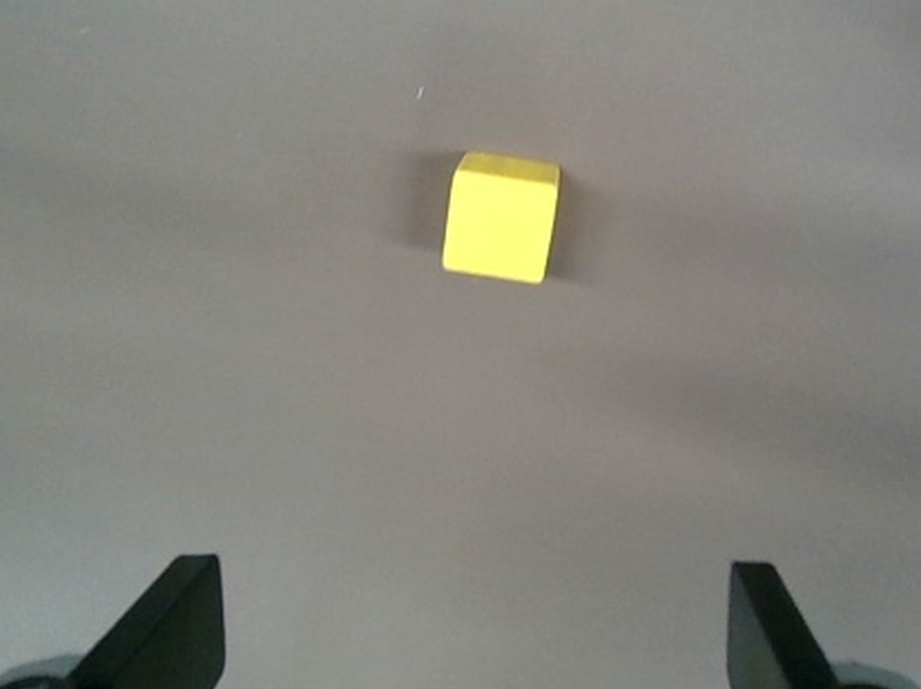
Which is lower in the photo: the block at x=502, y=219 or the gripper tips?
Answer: the gripper tips
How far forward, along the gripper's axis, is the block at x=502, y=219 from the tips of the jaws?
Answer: 25.3 cm
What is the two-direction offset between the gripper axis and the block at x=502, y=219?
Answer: left by 0.5 cm, up by 5.4 cm
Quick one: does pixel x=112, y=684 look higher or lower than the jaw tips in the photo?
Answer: lower
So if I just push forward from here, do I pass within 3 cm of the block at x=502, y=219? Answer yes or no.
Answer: no
